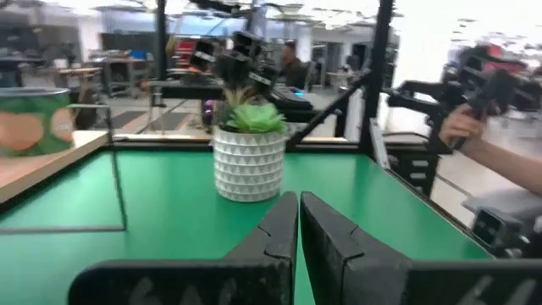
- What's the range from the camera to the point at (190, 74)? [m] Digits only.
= 1.15
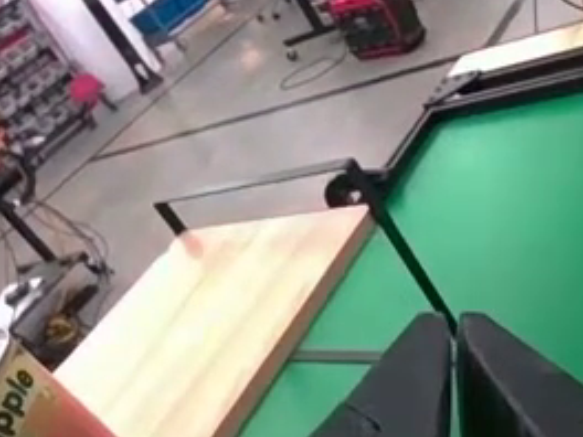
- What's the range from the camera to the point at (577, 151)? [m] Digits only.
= 0.64
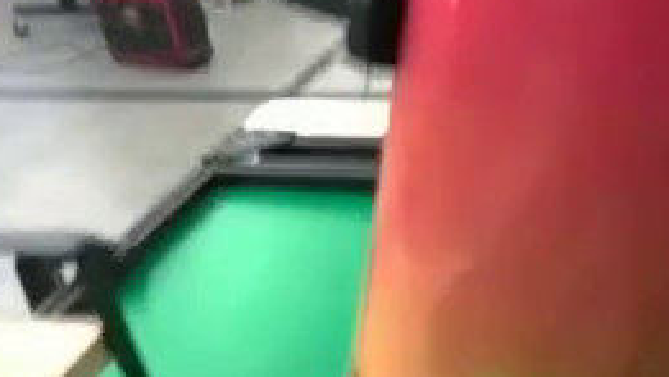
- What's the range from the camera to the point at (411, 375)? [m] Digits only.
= 0.10
